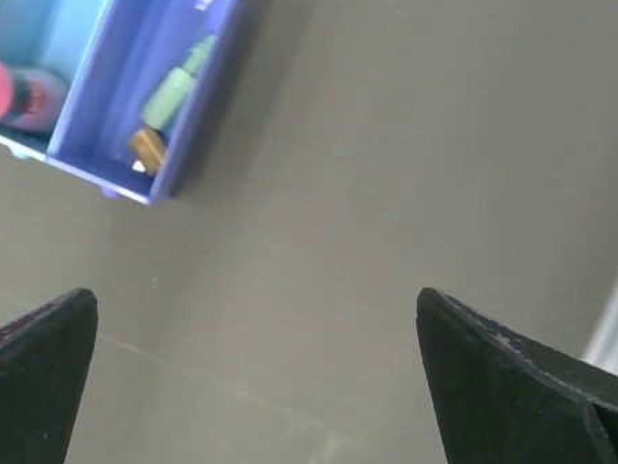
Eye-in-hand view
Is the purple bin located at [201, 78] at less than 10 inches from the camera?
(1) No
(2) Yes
1

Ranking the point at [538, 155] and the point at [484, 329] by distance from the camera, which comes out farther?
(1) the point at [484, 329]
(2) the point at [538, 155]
2

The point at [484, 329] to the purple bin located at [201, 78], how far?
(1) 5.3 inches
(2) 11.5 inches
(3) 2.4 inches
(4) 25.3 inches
2

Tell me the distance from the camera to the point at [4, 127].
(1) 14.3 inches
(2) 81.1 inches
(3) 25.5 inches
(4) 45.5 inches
1

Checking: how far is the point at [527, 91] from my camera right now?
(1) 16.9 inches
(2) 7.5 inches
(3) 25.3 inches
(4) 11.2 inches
1

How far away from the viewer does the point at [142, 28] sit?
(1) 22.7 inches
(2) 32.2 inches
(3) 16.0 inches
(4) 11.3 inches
3

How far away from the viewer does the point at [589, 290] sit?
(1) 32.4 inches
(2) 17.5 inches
2

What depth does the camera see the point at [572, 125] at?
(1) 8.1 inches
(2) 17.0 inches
2

